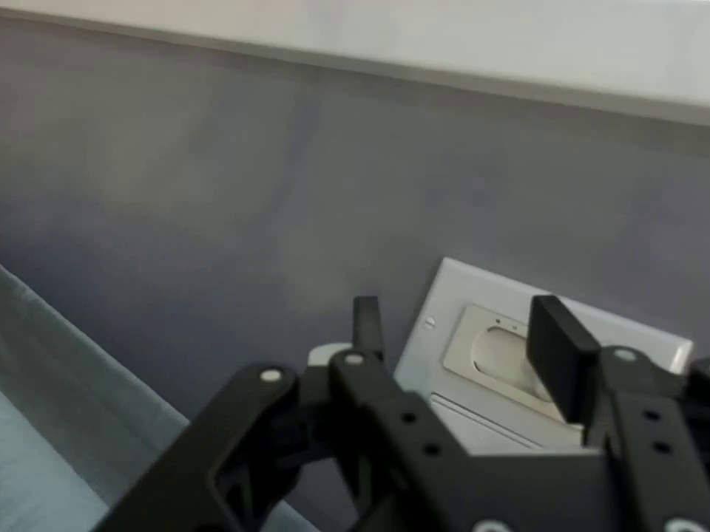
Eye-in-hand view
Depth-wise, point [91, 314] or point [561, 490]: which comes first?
For point [91, 314] versus point [561, 490], closer to the camera is point [561, 490].

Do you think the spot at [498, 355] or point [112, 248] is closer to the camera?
The spot at [498, 355] and point [112, 248] differ in depth, and the closer of them is the spot at [498, 355].

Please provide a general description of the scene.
A robotic gripper is positioned in front of a wall on which a pale rectangular plate is mounted. A white ledge runs across the top of the view, and light bluish-green fabric is visible at the lower left.

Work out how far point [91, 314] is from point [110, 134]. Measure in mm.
Measured point to point, point [91, 314] and point [110, 134] are 143 mm apart.

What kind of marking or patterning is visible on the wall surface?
The wall surface shows soft, cloudy patches of lighter and darker tone.

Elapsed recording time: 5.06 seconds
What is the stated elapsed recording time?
5.06 seconds

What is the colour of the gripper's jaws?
Black

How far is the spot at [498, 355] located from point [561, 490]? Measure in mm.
From the spot at [498, 355] to point [561, 490] it is 158 mm.

